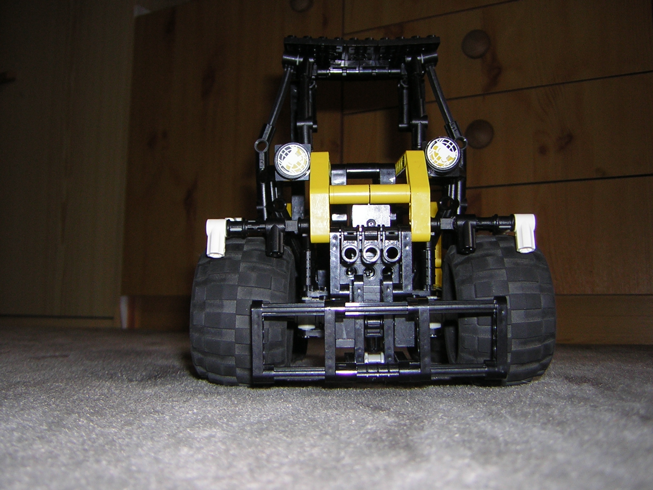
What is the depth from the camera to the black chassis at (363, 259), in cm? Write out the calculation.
Opposite edges: (363, 38), (363, 379)
Actual size across the view: about 19.3 cm
Apparent size = 379 - 38 = 341 px
Focal length: about 680 px
Depth = focal length * actual size / apparent size = 680 * 19.3 / 341 = 38.5 cm
